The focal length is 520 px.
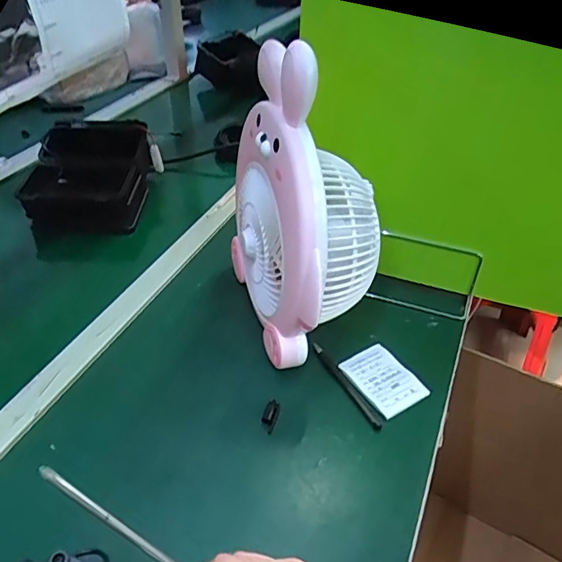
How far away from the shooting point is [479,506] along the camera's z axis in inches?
44.44

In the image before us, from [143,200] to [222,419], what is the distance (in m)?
0.46

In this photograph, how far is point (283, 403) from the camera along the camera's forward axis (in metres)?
0.58

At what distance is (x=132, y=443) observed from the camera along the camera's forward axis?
1.794 feet

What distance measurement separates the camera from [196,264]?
732 mm

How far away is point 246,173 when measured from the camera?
2.062 ft

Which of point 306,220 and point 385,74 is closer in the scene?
point 306,220

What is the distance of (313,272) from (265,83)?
214mm

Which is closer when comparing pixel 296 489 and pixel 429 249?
pixel 296 489

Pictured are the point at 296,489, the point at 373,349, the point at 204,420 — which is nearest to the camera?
the point at 296,489

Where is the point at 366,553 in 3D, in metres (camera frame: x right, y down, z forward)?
(0.077, 0.245, 0.467)

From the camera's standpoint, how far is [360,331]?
672mm

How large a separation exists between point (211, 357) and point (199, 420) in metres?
0.09

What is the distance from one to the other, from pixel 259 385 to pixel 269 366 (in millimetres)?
30

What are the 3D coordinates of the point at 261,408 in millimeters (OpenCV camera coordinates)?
(-22, 142, 575)

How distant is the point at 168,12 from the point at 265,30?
0.31 meters

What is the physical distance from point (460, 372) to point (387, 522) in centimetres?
53.6

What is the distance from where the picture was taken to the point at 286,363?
1.951 feet

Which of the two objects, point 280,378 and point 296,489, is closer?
point 296,489

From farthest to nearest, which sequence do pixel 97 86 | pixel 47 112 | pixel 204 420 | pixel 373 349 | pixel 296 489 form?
pixel 97 86 → pixel 47 112 → pixel 373 349 → pixel 204 420 → pixel 296 489

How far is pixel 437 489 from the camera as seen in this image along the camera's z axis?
3.827 feet

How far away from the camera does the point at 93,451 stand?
0.54m

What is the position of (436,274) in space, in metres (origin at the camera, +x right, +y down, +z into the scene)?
(0.210, -0.009, 0.699)
